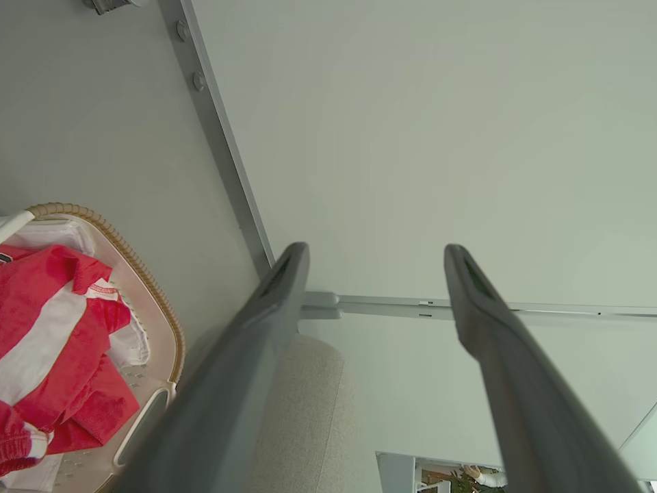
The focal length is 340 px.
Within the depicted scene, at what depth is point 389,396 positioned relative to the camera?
121.5cm

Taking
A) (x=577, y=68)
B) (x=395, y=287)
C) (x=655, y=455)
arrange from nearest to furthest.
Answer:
(x=577, y=68)
(x=395, y=287)
(x=655, y=455)

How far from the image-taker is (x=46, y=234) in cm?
36.7

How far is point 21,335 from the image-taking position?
323 mm

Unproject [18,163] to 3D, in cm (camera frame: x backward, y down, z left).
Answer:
(-44.1, -10.4, 39.1)

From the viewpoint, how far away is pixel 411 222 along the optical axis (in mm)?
771

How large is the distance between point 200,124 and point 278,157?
20.0 centimetres

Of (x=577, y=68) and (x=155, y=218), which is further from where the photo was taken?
(x=155, y=218)

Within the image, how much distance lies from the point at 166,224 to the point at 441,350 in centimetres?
84.3

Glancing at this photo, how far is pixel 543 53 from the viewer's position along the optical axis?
1.671ft

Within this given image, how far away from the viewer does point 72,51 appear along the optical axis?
1.657ft

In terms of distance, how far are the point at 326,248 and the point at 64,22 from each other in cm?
62.1

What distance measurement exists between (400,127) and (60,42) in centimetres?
55.0

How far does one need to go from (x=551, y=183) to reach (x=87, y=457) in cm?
87.9

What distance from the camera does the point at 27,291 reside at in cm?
34.2

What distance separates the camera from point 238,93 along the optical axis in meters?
0.684

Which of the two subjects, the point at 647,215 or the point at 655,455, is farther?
the point at 655,455

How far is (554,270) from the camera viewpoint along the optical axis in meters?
0.740

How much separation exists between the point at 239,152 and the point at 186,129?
0.115 m

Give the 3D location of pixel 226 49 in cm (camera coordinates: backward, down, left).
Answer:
(-64.1, -37.0, 18.8)

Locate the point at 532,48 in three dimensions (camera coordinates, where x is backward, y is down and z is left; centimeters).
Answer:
(-51.2, -33.4, -34.1)

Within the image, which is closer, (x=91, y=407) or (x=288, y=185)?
(x=91, y=407)

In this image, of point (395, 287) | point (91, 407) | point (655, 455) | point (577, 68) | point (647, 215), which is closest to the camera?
point (91, 407)
